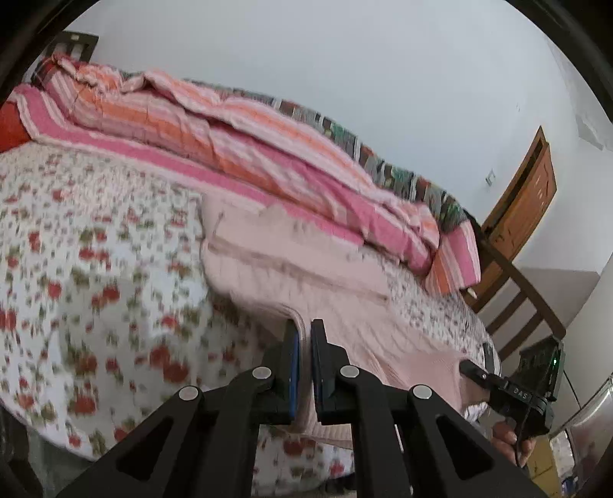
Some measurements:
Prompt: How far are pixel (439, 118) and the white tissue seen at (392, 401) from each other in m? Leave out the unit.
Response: Not visible.

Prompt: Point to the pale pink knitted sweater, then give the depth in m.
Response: (306, 268), 0.375 meters

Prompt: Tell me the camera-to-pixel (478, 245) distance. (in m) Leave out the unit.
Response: 0.798

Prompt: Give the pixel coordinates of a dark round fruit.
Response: Dark round fruit not found.

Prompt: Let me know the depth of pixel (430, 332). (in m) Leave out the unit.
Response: 0.468

